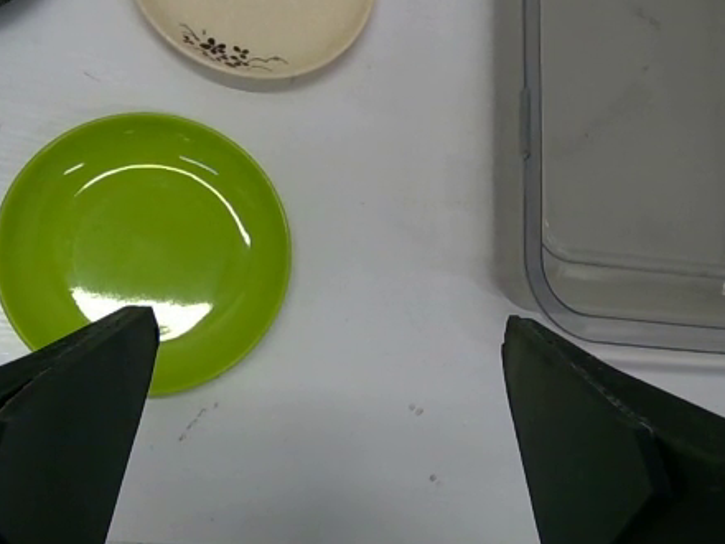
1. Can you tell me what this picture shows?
A robot or hand-held gripper's two dark fingers reach over a white surface holding a shiny green plate, a cream plate with a dark floral design and a clear plastic container, the last two only partly in view.
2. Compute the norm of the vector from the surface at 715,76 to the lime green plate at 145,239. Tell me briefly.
Best guess: 42.8 cm.
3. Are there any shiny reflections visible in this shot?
Yes, bright light reflects off the glossy green plate.
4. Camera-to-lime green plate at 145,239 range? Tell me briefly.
Somewhere near 35.0 cm.
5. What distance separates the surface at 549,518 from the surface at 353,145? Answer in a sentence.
They're about 30.7 cm apart.
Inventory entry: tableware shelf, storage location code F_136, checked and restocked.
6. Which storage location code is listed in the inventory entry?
The storage location code listed is F_136.
